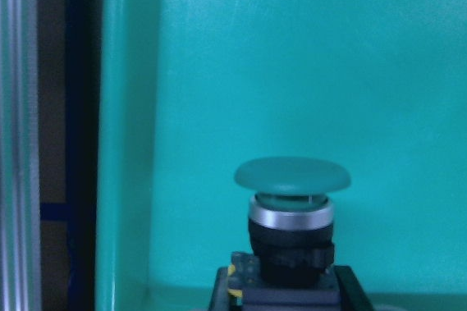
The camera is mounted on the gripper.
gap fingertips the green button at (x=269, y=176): 2 in
